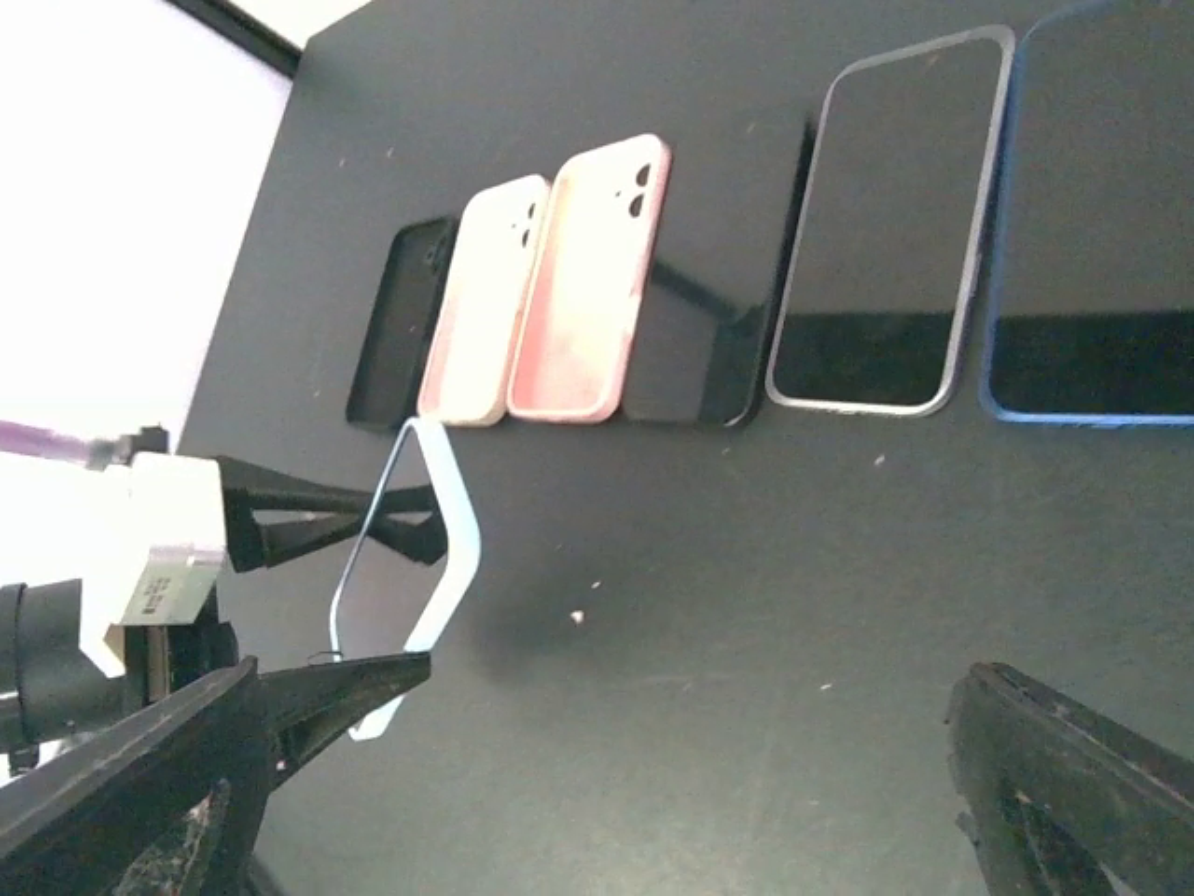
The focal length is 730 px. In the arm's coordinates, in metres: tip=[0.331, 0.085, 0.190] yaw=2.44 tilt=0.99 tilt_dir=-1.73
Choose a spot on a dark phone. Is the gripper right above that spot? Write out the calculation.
Dark phone: pixel (383, 396)
Spot straight below the gripper: (965, 711)
Error right in the image ≈ -0.330 m
Error up in the image ≈ 0.200 m
Image right, in the arm's axes = (cos(yaw), sin(yaw)) = (cos(2.44), sin(2.44)) = (-0.764, 0.645)
Image up, in the arm's axes = (-sin(yaw), cos(yaw)) = (-0.645, -0.764)
Move = error right × image right + error up × image up = -0.330 × (-0.764, 0.645) + 0.200 × (-0.645, -0.764) = (0.123, -0.366) m
New position = tip + move = (0.331, 0.085) + (0.123, -0.366) = (0.454, -0.281) m
Distance to move = √(0.123² + (-0.366)²) = 0.386 m
Lined up (within 0.02 m)? 0.386 ≥ 0.02, so no
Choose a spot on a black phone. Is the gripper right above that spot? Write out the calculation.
Black phone: pixel (888, 234)
Spot straight below the gripper: (965, 711)
Error right in the image ≈ 0.003 m
Error up in the image ≈ 0.171 m
Image right, in the arm's axes = (cos(yaw), sin(yaw)) = (cos(2.44), sin(2.44)) = (-0.764, 0.645)
Image up, in the arm's axes = (-sin(yaw), cos(yaw)) = (-0.645, -0.764)
Move = error right × image right + error up × image up = 0.003 × (-0.764, 0.645) + 0.171 × (-0.645, -0.764) = (-0.113, -0.129) m
New position = tip + move = (0.331, 0.085) + (-0.113, -0.129) = (0.218, -0.044) m
Distance to move = √((-0.113)² + (-0.129)²) = 0.171 m
Lined up (within 0.02 m)? 0.171 ≥ 0.02, so no
